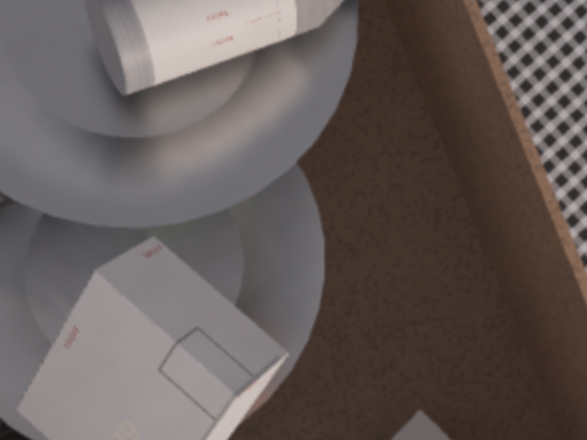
**Where along the depth axis is the bottle at (227, 0), counting from the camera? Measure in centimetres. Roughly is fine.**
62

**Of the box at (148, 379) and point (76, 40), which one is farther from the camera?**
point (76, 40)

**Depth estimate for point (235, 325), please. Measure in centimetres. Roughly is fine.**
59

